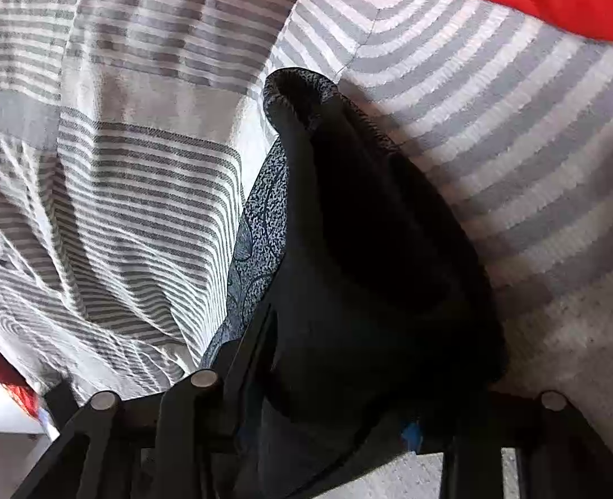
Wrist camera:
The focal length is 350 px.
1. camera to pixel column 116, row 350 distance pls
[cm]
59.7 centimeters
2. Could you estimate how far pixel column 419, row 103 is from the camera, in cm?
11.2 centimeters
3. Where along the depth axis is pixel column 557, row 187, counting from the camera, in cm?
6.8 centimeters
4. I need to know which of pixel column 287, row 34 and pixel column 543, row 353 is farther from the camera.
pixel column 287, row 34
5. Pixel column 166, row 335 or pixel column 331, row 25: which one is nearer the camera?
pixel column 331, row 25
6. Pixel column 543, row 353 and pixel column 116, row 350: distance, in cm?
71.0 centimeters
